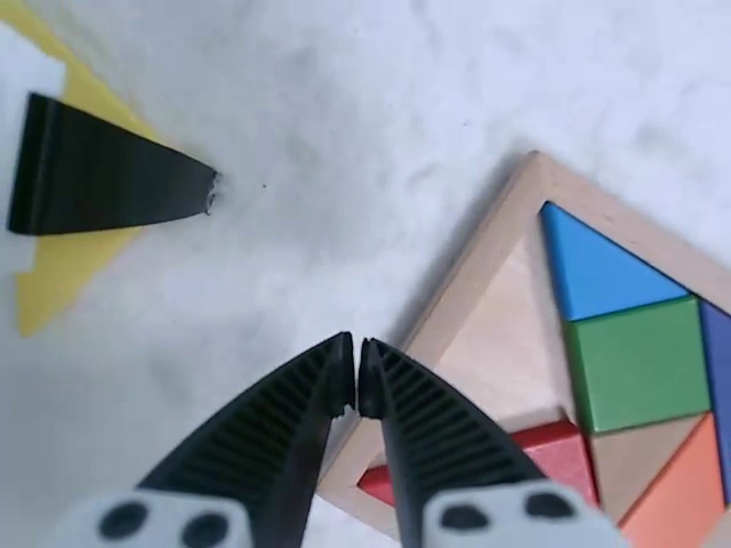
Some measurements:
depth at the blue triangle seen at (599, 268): 14.3 cm
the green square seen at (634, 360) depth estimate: 14.6 cm
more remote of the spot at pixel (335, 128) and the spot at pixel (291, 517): the spot at pixel (335, 128)
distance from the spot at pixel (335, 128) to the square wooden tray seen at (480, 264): 5.7 cm
